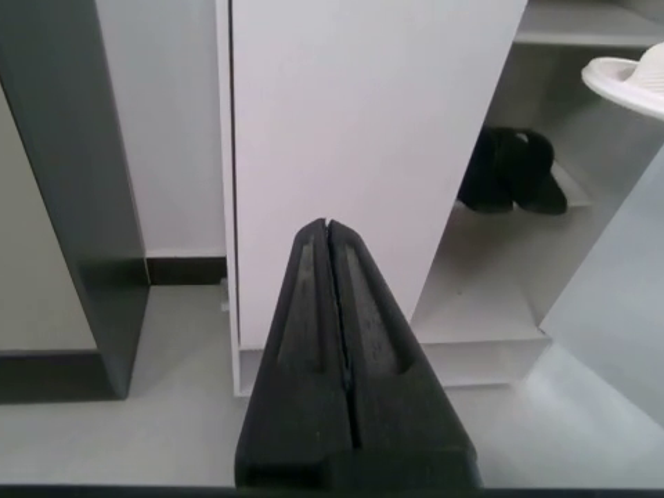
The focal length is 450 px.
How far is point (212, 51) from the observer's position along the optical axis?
597mm

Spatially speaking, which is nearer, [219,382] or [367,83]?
[367,83]

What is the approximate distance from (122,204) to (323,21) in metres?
0.439

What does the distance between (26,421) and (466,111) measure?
697 millimetres

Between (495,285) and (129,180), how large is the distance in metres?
0.613

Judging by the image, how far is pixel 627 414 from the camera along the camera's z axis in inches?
30.89

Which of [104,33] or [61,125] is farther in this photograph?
[104,33]

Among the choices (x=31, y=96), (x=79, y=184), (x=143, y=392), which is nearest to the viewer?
(x=31, y=96)

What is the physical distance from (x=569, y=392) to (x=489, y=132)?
46.5 cm

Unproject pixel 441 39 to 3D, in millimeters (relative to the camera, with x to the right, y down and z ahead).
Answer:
(91, -177, 391)

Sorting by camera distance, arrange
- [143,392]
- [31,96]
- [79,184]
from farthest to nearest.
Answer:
[143,392], [79,184], [31,96]

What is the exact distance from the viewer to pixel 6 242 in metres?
0.439

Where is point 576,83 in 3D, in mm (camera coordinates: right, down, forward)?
(334, -228, 654)

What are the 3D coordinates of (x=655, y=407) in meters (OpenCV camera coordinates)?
(0.408, 0.202, 0.606)

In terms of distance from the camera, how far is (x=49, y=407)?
0.620 meters

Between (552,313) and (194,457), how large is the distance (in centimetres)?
55.1

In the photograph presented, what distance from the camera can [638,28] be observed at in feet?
1.692

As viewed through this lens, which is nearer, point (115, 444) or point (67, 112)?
point (67, 112)

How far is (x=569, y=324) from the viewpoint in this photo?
664mm

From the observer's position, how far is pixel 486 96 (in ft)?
1.419

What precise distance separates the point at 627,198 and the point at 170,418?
668mm

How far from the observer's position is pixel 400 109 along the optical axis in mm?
425

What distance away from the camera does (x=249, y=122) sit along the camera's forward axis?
0.404m
